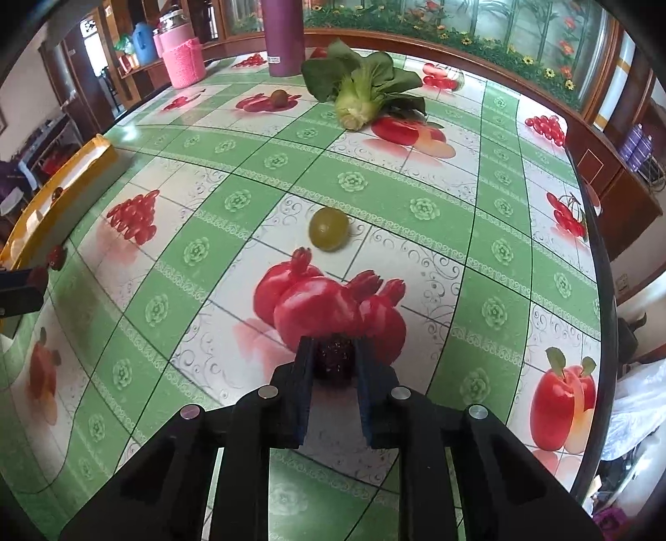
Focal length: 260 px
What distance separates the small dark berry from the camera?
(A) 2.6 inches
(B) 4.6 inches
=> B
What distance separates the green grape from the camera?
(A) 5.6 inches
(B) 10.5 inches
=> A
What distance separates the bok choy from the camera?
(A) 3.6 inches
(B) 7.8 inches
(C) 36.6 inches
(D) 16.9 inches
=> B
